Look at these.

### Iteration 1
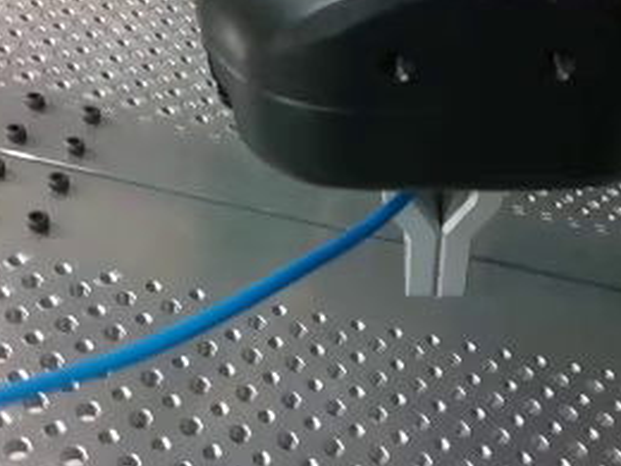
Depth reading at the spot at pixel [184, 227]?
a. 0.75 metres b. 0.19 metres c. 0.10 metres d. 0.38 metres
d

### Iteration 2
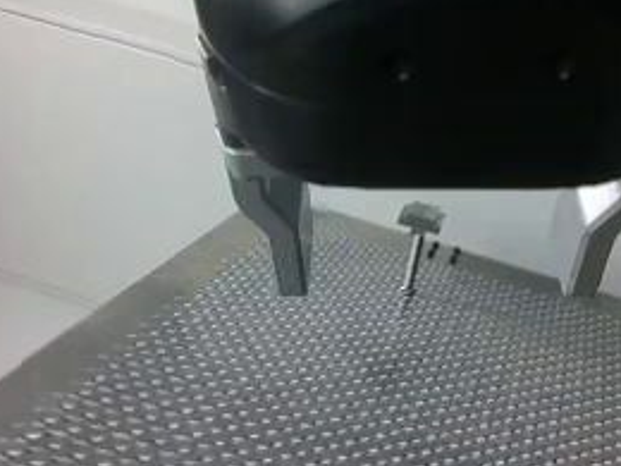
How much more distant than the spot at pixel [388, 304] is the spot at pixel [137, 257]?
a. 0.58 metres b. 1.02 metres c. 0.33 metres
b
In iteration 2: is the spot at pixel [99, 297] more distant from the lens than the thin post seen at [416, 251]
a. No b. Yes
b
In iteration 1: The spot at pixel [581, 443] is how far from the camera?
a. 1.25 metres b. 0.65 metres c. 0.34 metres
c
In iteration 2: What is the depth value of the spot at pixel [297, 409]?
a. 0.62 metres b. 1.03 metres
a
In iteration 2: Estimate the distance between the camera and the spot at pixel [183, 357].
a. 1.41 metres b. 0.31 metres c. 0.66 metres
c
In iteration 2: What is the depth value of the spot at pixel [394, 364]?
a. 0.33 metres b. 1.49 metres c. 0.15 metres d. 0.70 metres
d
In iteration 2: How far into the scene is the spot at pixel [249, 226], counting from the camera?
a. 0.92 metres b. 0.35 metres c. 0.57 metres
a
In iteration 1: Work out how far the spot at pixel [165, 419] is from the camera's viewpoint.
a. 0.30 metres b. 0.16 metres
a
